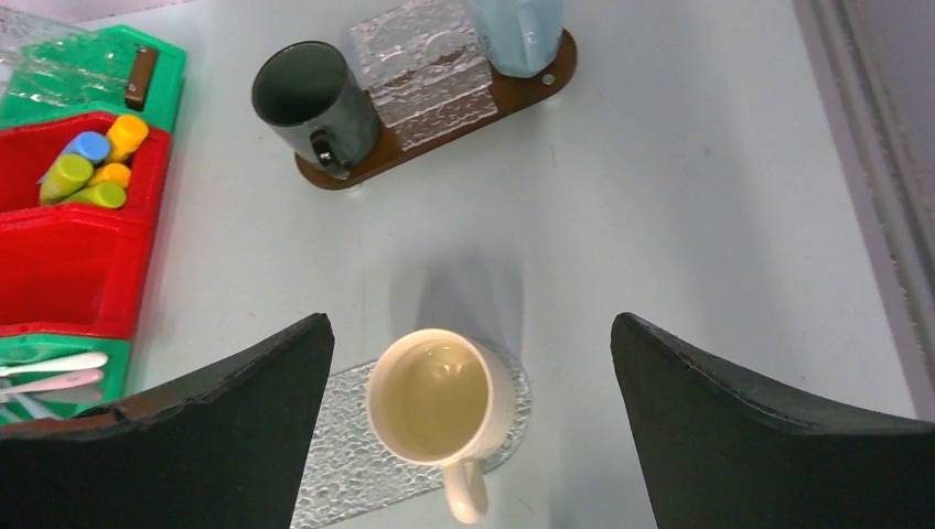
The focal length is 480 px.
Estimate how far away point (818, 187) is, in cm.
39.6
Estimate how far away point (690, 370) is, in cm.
9.6
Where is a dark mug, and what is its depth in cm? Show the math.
Pixel: (332, 146)
Endpoints: (286, 140), (351, 72)
Apparent size = √((351 − 286)² + (140 − 72)²) = 94 px
Physical size ≈ 8.1 cm
Distance from the camera = focal length × physical size ÷ apparent size = 480 × 8.1 ÷ 94 = 41.4 cm
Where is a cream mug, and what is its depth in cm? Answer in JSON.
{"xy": [439, 388], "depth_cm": 40.0}
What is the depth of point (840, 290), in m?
0.37
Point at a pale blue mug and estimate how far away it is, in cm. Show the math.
Pixel: (517, 24)
Endpoints: (480, 39), (559, 39)
Apparent size = 559 − 480 = 79 px
Physical size ≈ 6.8 cm
Distance from the camera = focal length × physical size ÷ apparent size = 480 × 6.8 ÷ 79 = 41.3 cm
